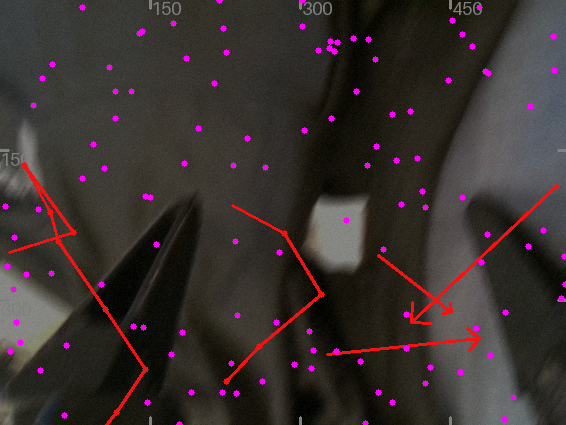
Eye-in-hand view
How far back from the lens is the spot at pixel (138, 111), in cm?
About 17.1 centimeters
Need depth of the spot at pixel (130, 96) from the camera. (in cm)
About 17.2 centimeters
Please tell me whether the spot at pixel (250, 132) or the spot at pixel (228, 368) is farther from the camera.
The spot at pixel (228, 368)
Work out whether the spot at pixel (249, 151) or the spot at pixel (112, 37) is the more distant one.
The spot at pixel (112, 37)
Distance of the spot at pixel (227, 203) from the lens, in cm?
About 15.0 centimeters
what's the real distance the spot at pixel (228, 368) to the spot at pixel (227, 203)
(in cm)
About 8.1 centimeters
